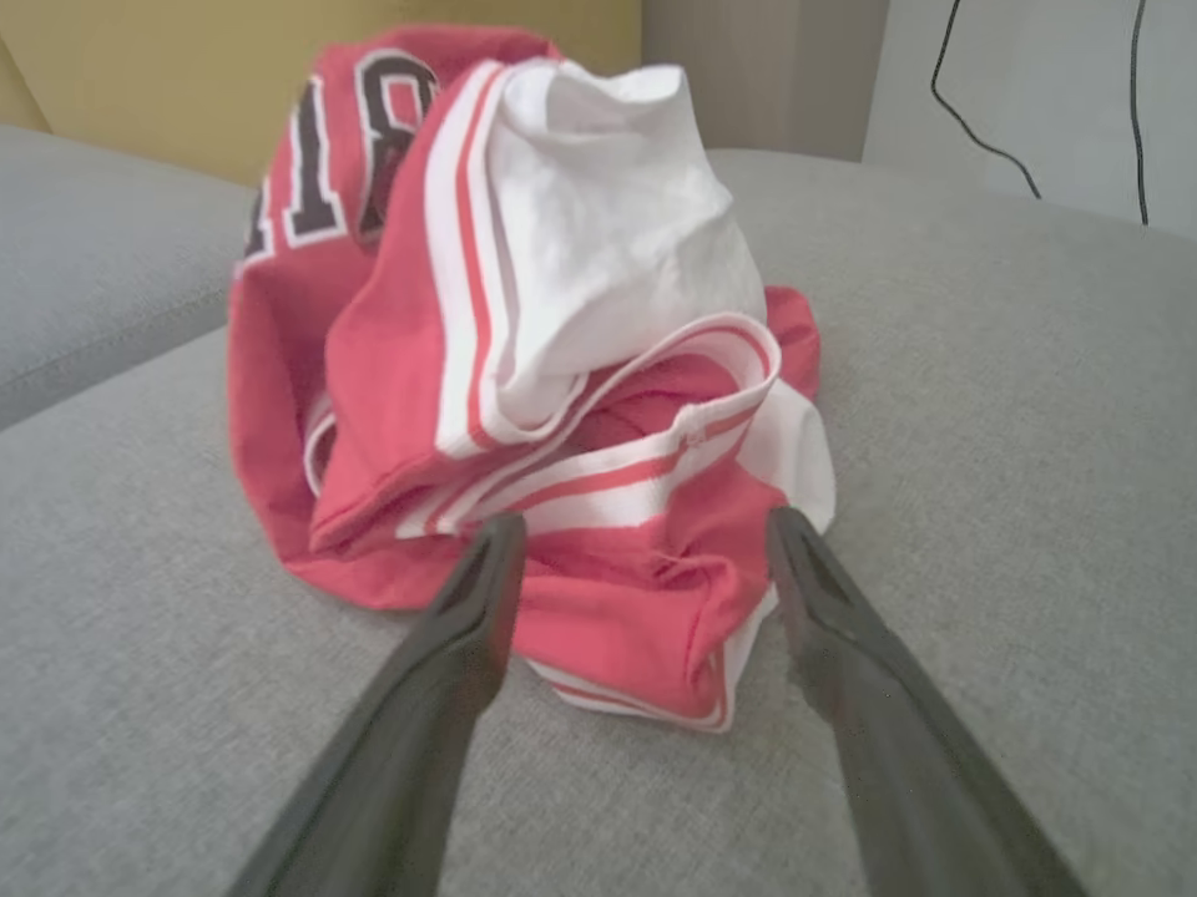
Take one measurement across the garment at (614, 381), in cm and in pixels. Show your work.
Real size ≈ 16.1 cm
Endpoints: (254, 215), (833, 482)
Size in the image = √((833 − 254)² + (482 − 215)²) = 638 px
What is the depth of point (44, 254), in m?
0.418
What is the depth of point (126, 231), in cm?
45.5
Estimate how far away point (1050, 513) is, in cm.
20.3
